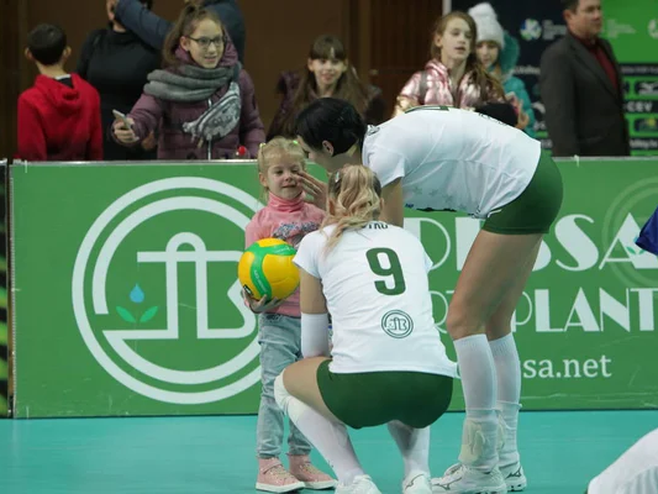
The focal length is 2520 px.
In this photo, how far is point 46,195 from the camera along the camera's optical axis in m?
12.8

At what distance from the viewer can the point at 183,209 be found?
12885 millimetres

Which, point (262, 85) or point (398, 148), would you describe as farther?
point (262, 85)

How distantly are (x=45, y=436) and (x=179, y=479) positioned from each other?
1.92 m

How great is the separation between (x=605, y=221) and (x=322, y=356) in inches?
176

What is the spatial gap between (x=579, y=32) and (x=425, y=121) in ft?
18.9

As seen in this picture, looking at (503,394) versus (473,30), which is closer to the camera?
(503,394)

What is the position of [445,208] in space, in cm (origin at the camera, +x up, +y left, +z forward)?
(15, -44, 956)

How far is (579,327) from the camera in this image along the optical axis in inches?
514

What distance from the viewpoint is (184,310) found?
42.3 feet

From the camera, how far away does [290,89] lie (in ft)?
49.1

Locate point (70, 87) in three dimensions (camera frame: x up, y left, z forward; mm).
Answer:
(892, 1440, 14039)

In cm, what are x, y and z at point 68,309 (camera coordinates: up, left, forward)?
(-32, 132, 1279)

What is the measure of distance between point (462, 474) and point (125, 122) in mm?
4530

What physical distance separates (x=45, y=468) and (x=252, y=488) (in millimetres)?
1172

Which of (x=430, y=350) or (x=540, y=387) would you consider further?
(x=540, y=387)

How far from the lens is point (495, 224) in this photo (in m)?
9.22

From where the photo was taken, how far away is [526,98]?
15.8 meters

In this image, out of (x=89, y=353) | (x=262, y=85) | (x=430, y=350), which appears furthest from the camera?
(x=262, y=85)

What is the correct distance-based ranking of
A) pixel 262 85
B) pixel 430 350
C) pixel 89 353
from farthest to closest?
pixel 262 85 → pixel 89 353 → pixel 430 350

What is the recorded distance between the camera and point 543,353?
13.1 metres

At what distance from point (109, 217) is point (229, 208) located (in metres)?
0.61

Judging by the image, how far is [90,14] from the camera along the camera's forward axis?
78.7 feet
